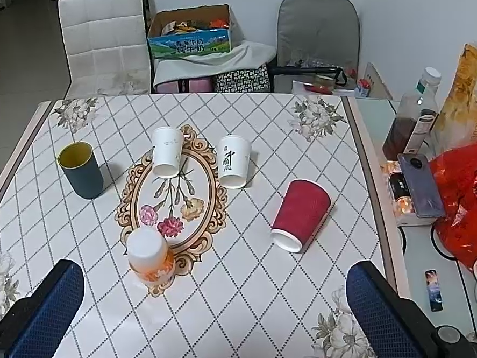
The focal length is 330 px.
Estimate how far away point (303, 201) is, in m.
0.55
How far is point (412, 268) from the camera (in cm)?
52.9
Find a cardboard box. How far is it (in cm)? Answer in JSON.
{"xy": [203, 41], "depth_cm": 128.4}
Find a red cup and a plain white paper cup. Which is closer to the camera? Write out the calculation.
Red cup: at (304, 208), depth ≈ 54.3 cm
Plain white paper cup: at (235, 150), depth ≈ 64.8 cm
Comparison: 54.3 < 64.8
Answer: red cup
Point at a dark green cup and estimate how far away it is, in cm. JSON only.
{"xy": [77, 160], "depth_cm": 62.2}
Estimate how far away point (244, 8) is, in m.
1.39
